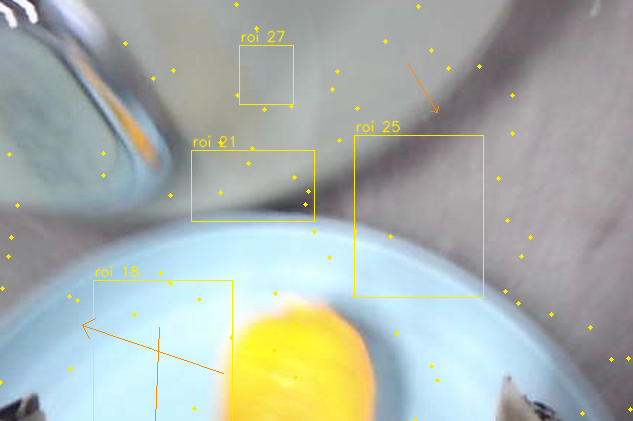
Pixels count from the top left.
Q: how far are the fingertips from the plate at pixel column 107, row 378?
~0.094 m.
